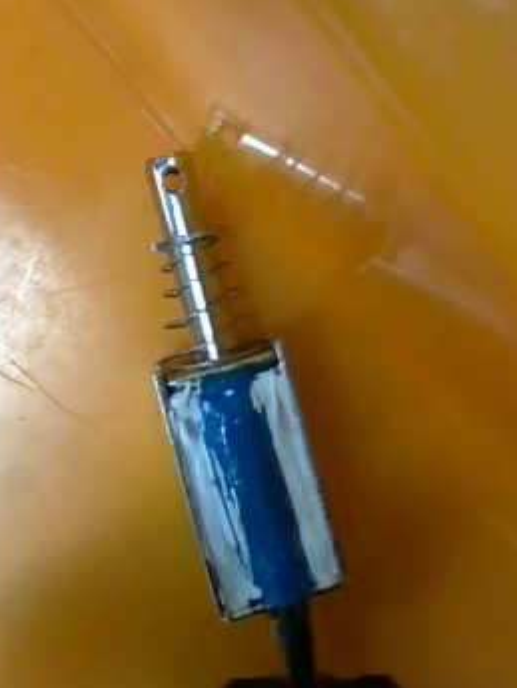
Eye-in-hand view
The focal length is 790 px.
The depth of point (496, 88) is ten centimetres.
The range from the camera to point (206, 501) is nine centimetres.
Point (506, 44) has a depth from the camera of ten centimetres.
